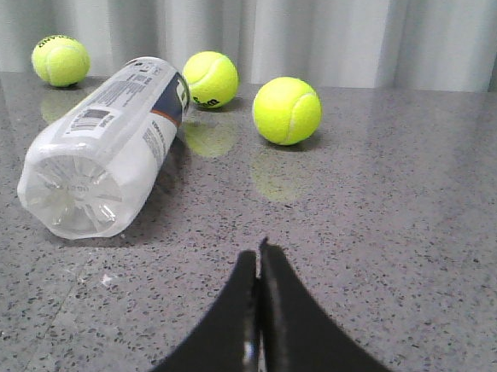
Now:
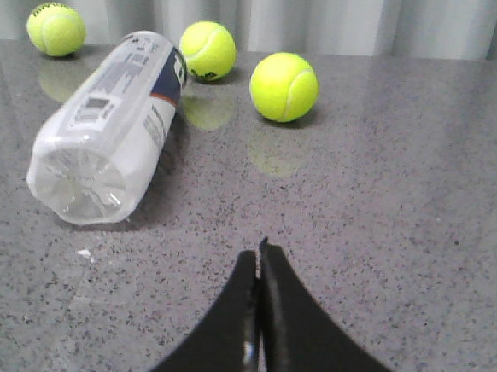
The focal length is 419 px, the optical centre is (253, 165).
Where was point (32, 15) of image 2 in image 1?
[38, 47]
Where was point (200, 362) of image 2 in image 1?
on the gripper
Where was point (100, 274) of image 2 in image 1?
[89, 289]
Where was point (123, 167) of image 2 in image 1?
[119, 176]
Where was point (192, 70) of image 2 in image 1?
[194, 97]
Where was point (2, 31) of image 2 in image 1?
[7, 65]
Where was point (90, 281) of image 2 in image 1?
[77, 296]
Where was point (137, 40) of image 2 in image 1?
[141, 64]
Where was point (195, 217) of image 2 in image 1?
[194, 233]
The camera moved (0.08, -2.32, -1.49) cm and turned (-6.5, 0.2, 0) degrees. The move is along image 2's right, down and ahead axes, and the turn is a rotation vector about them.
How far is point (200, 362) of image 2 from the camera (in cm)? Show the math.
In image 1: it moves with the camera, so can't triangulate
Depth ≈ 6.5 cm
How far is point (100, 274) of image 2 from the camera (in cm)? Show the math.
In image 1: (89, 289)
Lens distortion: small
With the camera's turn undone = (89, 289) rotated by (6.5, -0.2, 0) degrees = (92, 239)
Parallax in y = 239 - 274 = -35 px
Pixels from centre = 239 - 165 = 74 px
Depth = (focal length * move down - pixels from centre * move ahead) / parallax = (419 * (-2.32) - 74 * (-1.49)) / (-35) = (-972.08 - (-110.26)) / (-35) = -861.82 / (-35) = 24.6 cm
